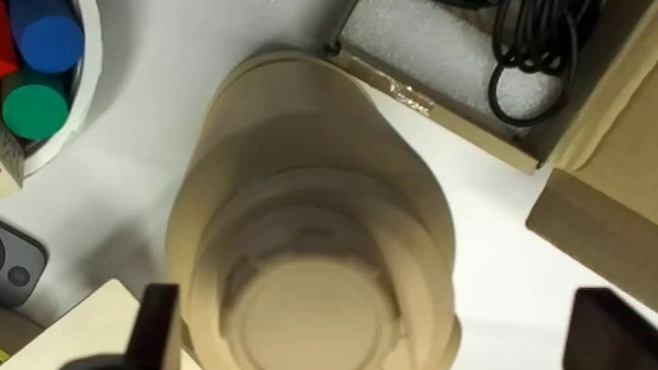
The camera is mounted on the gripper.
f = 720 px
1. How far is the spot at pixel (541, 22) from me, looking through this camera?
0.367 meters
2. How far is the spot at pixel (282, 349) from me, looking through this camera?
0.161 meters
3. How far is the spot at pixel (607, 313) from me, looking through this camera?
0.149 meters
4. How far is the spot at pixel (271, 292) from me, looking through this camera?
0.158 meters
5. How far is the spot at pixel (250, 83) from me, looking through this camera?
0.312 meters
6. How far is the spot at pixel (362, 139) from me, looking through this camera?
0.218 meters
